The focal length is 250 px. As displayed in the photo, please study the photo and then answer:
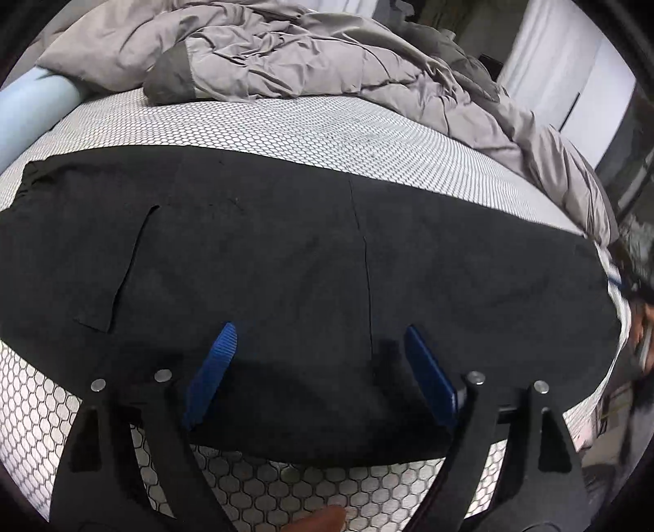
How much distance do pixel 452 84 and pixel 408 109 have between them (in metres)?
0.211

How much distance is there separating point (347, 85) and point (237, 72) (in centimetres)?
26.1

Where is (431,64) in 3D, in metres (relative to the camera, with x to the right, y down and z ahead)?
(0.331, -0.591, 0.528)

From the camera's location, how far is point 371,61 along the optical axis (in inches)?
19.41

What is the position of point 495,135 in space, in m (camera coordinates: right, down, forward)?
(0.496, -0.360, 0.522)

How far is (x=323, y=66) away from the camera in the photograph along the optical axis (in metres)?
0.467

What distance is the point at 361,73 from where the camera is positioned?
496mm

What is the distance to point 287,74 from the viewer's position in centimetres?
45.1

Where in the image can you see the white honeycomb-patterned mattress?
(327,135)

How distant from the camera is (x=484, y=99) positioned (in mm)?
510

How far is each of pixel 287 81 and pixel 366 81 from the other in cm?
20.2

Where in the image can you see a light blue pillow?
[29,111]

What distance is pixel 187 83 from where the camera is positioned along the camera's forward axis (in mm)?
364

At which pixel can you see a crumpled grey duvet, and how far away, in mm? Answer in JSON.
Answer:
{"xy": [307, 53], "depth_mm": 467}

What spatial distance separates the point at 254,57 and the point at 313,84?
0.174 meters

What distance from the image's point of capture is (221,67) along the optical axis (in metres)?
0.407

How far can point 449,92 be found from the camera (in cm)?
51.8
